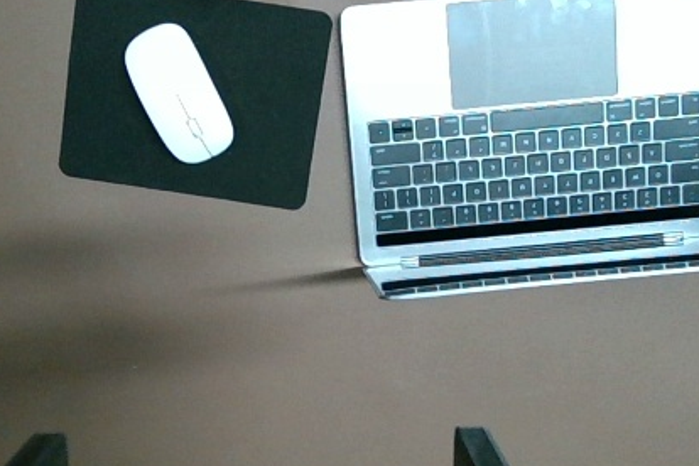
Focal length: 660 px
Q: Considering only horizontal position, should the laptop be moved right or left to be centred in the frame?
A: left
Q: With respect to the picture, does the laptop head down or up to reach the trackpad?
A: up
Q: If the robot's other arm moved the trackpad into line with this gripper, toward which side of the image would it move it?
A: left
